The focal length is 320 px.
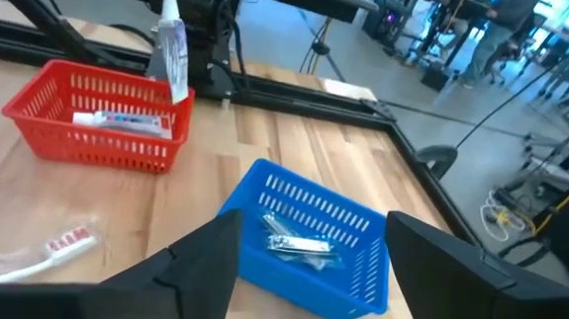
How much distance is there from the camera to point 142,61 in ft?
1.62

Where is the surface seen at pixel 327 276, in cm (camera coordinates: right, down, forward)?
(4.2, 11.5, 31.3)

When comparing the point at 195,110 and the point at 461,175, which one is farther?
the point at 461,175

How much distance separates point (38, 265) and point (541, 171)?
320.3 cm

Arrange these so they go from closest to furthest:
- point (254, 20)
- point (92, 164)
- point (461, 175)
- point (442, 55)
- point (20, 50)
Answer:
point (92, 164) < point (20, 50) < point (461, 175) < point (254, 20) < point (442, 55)

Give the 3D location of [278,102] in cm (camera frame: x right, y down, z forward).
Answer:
(-0.9, -9.3, 52.6)

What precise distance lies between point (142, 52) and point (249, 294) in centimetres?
40.8

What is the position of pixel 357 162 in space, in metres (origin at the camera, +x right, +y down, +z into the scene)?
(0.114, 0.005, 0.495)

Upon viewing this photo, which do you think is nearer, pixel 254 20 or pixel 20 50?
pixel 20 50

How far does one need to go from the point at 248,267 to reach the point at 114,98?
267mm

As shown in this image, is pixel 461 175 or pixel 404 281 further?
pixel 461 175

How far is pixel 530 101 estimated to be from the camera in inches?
159.61

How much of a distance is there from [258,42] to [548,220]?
8.351ft

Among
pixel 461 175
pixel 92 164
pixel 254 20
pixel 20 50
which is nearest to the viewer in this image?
pixel 92 164

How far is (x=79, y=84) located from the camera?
1.215 feet

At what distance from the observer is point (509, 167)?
266.1 centimetres

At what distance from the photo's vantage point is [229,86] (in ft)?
1.62

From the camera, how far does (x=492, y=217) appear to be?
197.4 cm

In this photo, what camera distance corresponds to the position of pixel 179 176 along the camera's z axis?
35.8cm

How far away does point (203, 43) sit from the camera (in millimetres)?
454

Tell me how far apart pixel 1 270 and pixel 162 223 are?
116 millimetres

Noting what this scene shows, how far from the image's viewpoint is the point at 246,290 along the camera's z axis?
280 millimetres

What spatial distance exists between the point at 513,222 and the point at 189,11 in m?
2.31
